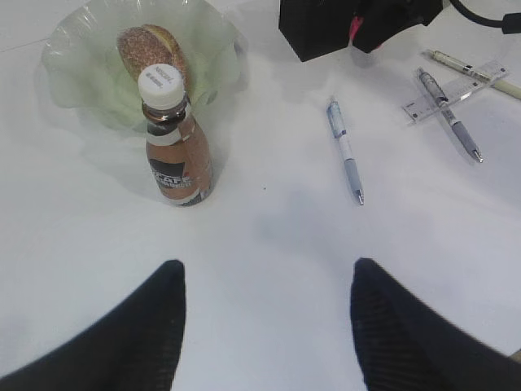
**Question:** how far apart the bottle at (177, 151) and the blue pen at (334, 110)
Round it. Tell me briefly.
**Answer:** The distance separating the bottle at (177, 151) and the blue pen at (334, 110) is roughly 22 cm.

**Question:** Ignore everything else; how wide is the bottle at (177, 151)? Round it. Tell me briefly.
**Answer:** From the image, the width of the bottle at (177, 151) is estimated at 5 cm.

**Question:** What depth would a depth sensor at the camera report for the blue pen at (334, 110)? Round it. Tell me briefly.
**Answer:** In camera coordinates, the blue pen at (334, 110) has a depth of 48 cm.

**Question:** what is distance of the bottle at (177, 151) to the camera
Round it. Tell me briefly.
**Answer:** From where the picture was taken, the bottle at (177, 151) is about 34 cm away.

